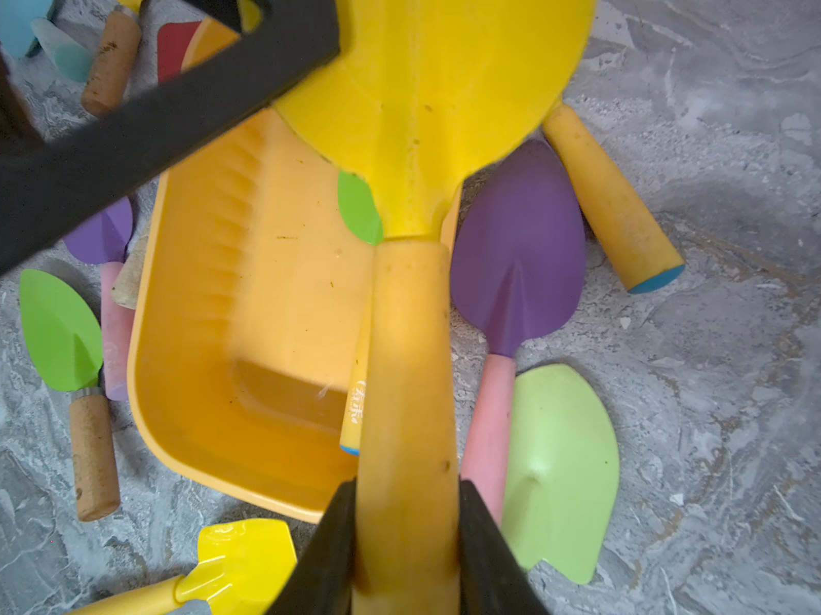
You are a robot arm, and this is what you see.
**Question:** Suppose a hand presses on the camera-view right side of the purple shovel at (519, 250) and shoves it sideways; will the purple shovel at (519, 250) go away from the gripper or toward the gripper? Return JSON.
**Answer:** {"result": "toward the gripper"}

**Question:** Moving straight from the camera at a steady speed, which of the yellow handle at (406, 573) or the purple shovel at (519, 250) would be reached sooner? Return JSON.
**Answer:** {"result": "the yellow handle"}

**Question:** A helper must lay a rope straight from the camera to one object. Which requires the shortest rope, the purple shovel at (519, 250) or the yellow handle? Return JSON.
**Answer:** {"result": "the yellow handle"}

